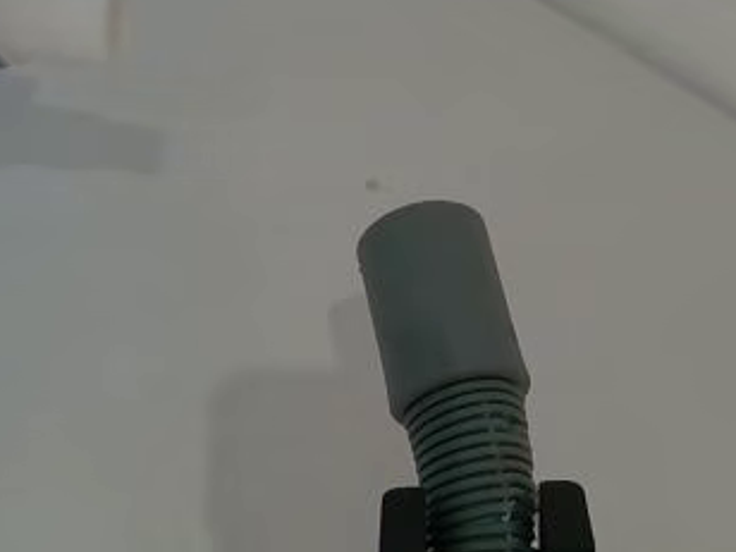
The spot at (426, 304) is how far from the spot at (620, 48)?
(A) 295.2 centimeters (B) 135.8 centimeters (C) 62.5 centimeters (D) 28.8 centimeters
Answer: D
Identify the one closer to the camera: the spot at (448, 60) or the spot at (187, 323).
(A) the spot at (187, 323) (B) the spot at (448, 60)
Answer: A
Going by depth from the camera, is the spot at (426, 304) the nearer one relative to the spot at (620, 48)?
(A) No (B) Yes
Answer: B
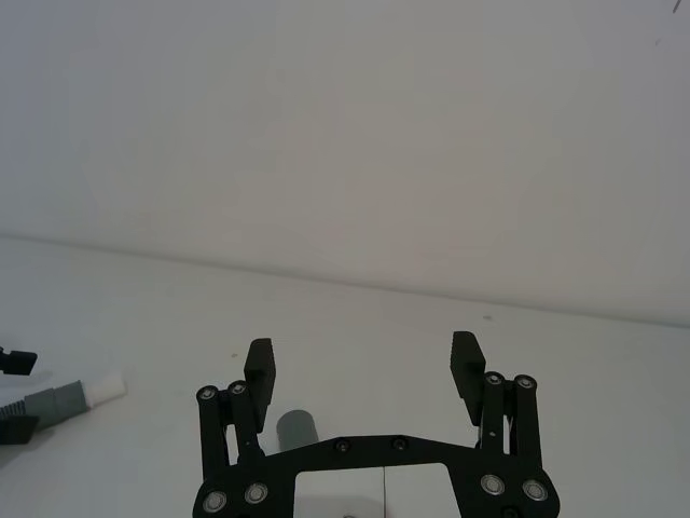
The spot at (375, 53) is how far from the spot at (574, 142)?
(A) 21.6 centimeters (B) 35.7 centimeters
Answer: A
Going by depth from the camera, is the spot at (43, 207) the nearer one relative to the spot at (588, 146)?
(A) No (B) Yes
Answer: A
